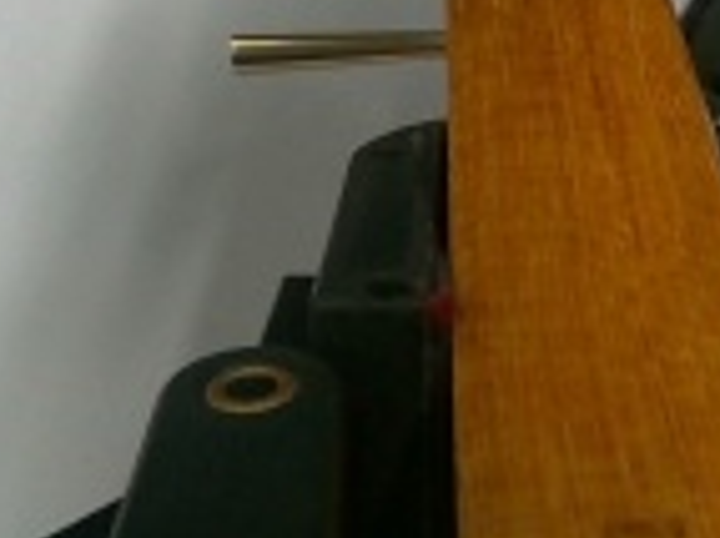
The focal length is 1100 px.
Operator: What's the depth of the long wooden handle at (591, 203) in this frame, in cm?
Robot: 8.6
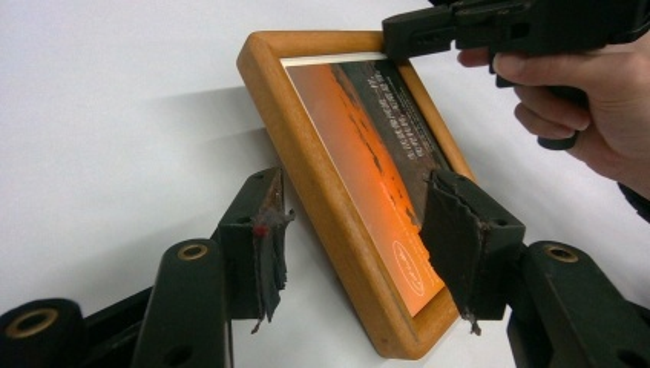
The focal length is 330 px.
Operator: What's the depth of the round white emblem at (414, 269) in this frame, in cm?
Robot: 16.6
